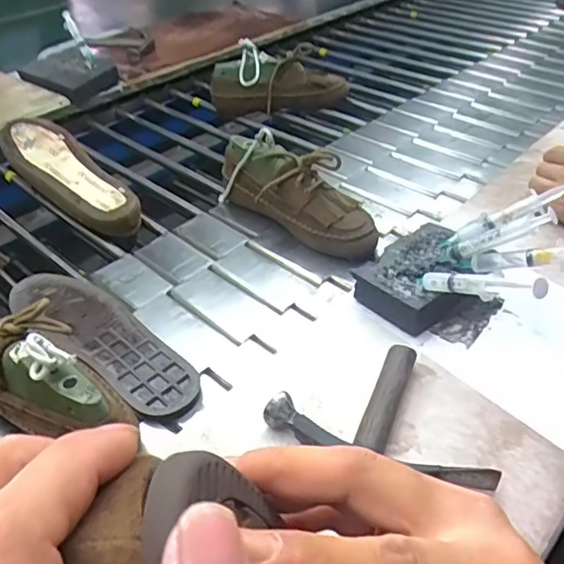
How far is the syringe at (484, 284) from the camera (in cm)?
46.3
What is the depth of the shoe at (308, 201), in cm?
73.0
